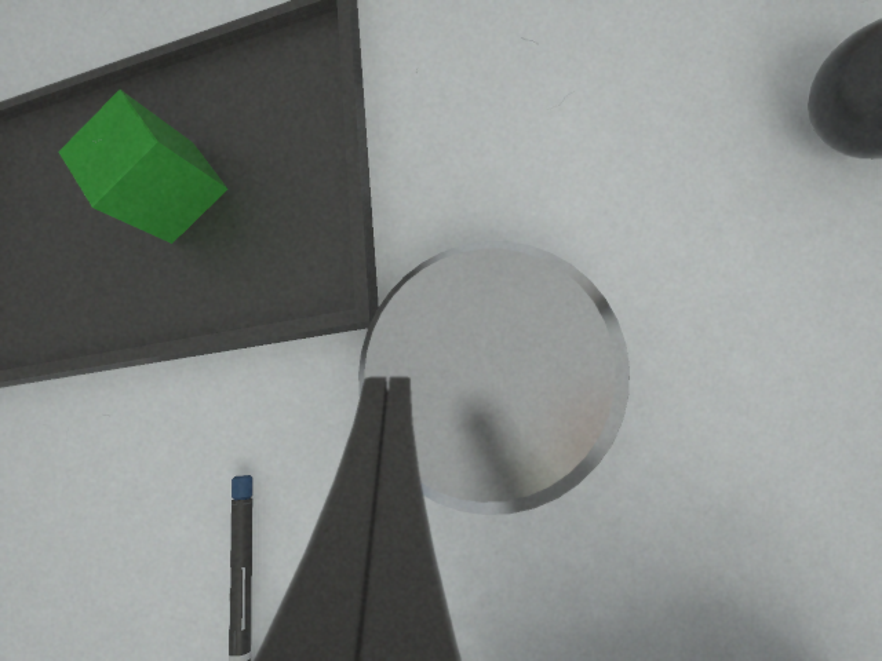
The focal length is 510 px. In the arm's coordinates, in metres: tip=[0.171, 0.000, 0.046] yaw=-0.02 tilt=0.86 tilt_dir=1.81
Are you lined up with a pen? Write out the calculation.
Pen: pixel (240, 569)
Going straight down, the gripper lands at: (441, 399)
Gap right in the picture ≈ -0.088 m
Gap up in the picture ≈ -0.060 m
Picture right, in the arm's axes = (cos(yaw), sin(yaw)) = (cos(-0.02), sin(-0.02)) = (1.000, -0.020)
Picture up, in the arm's axes = (-sin(yaw), cos(yaw)) = (0.020, 1.000)
Move = gap right × picture right + gap up × picture up = -0.088 × (1.000, -0.020) + (-0.060) × (0.020, 1.000) = (-0.089, -0.058) m
Target = tip + move = (0.171, 0.000) + (-0.089, -0.058) = (0.082, -0.058) m
Distance to move = √((-0.089)² + (-0.058)²) = 0.106 m
Lined up (within 0.02 m)? 0.106 ≥ 0.02, so no
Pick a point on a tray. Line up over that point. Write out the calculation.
Tray: pixel (243, 249)
Going straight down, the gripper lands at: (441, 399)
Gap right in the picture ≈ -0.099 m
Gap up in the picture ≈ 0.071 m
Picture right, in the arm's axes = (cos(yaw), sin(yaw)) = (cos(-0.02), sin(-0.02)) = (1.000, -0.020)
Picture up, in the arm's axes = (-sin(yaw), cos(yaw)) = (0.020, 1.000)
Move = gap right × picture right + gap up × picture up = -0.099 × (1.000, -0.020) + 0.071 × (0.020, 1.000) = (-0.098, 0.073) m
Target = tip + move = (0.171, 0.000) + (-0.098, 0.073) = (0.073, 0.073) m
Distance to move = √((-0.098)² + 0.073²) = 0.122 m
Lined up already (within 0.02 m)? 0.122 ≥ 0.02, so no
